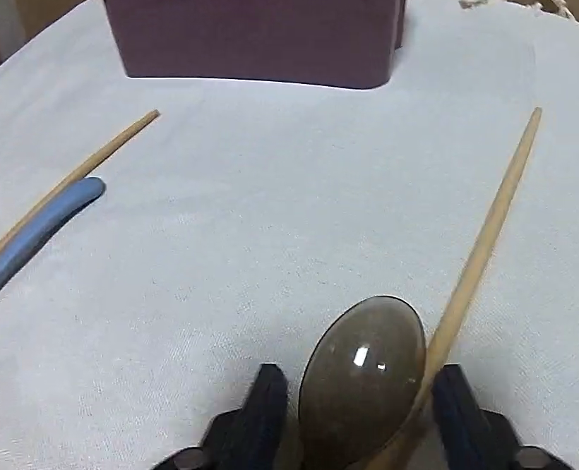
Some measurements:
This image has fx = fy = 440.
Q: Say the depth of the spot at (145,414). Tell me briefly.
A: 123 millimeters.
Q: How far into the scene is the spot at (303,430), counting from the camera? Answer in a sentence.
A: Its depth is about 110 millimeters.
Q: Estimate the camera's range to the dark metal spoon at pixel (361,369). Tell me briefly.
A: Roughly 111 millimeters.
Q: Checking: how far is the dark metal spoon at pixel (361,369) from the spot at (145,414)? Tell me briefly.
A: 70 millimeters or so.
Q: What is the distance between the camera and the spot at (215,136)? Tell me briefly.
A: Looks like 209 millimeters.
